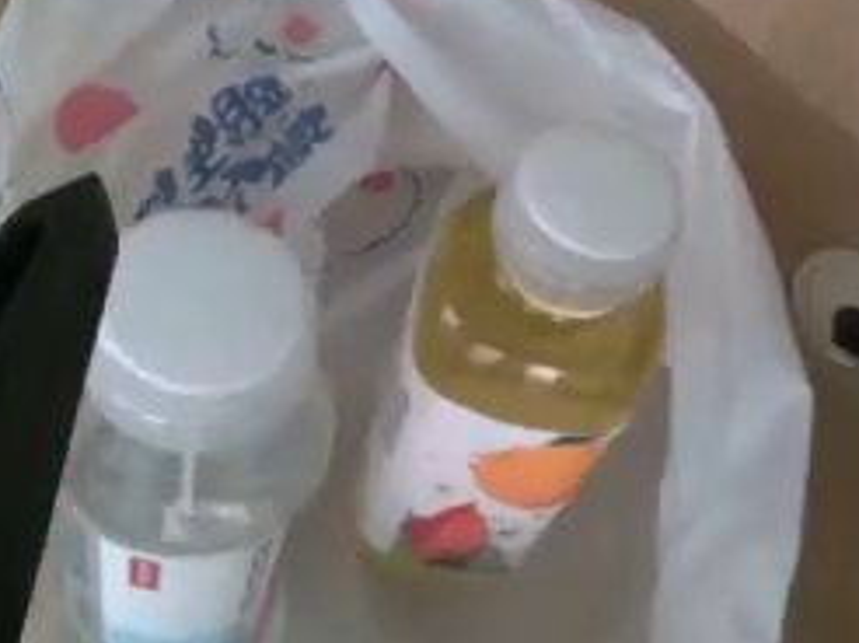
For the bottle to end up at the bag at pixel (x=295, y=71), does it shift right or left?
left
Given a maximum jaw aperture of 11 cm, is the bottle too wide to be grasped between the jaws?
no
To get to the bottle, what vertical direction in the photo does the bag at pixel (x=295, y=71) need to move in?
down
So to get the bag at pixel (x=295, y=71) to the bottle, are we moving it closer to the camera or farther from the camera?
closer
